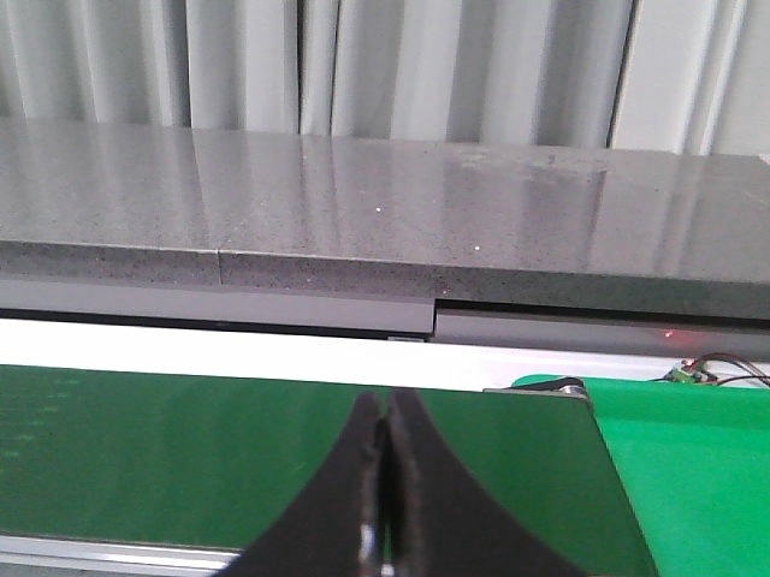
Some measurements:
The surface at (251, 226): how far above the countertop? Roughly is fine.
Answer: Approx. 0 centimeters
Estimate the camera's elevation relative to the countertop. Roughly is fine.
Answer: Approx. 23 centimeters
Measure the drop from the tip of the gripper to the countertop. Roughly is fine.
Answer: Approx. 15 centimeters
